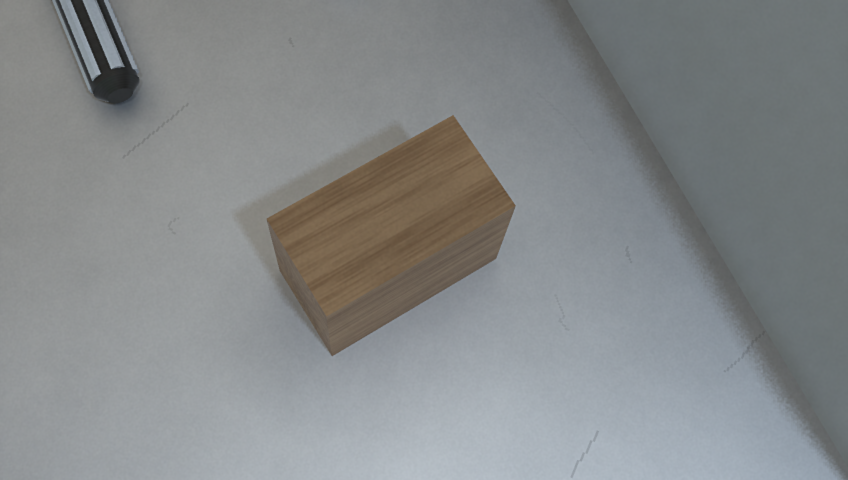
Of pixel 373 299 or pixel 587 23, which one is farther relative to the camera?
pixel 587 23

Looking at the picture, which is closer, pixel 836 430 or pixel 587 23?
pixel 836 430

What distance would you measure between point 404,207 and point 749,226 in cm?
9.2

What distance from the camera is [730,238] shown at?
0.29 meters

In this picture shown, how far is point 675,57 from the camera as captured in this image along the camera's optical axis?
0.28 metres

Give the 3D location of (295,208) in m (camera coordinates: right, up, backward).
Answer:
(-0.031, 0.007, -0.257)

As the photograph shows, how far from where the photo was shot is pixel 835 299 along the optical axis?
10.07 inches

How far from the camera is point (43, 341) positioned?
285 millimetres

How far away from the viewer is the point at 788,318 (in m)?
0.28

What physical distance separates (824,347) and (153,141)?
0.19m

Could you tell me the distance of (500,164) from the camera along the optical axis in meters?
0.31

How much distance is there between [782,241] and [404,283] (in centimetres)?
9.4

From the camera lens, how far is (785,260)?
0.27 meters

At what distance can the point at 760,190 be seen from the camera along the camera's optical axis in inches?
10.51

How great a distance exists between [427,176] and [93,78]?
0.10 m

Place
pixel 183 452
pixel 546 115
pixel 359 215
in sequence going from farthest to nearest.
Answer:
1. pixel 546 115
2. pixel 183 452
3. pixel 359 215

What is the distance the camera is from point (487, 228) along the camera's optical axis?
0.26 meters

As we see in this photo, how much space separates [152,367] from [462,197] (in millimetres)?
95

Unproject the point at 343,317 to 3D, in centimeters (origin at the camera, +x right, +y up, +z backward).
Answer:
(-1.9, -1.9, -25.8)

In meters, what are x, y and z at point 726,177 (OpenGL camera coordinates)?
(0.079, 0.016, -0.281)

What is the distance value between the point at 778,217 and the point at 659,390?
0.06 m

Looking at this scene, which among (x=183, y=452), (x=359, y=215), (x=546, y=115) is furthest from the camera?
(x=546, y=115)
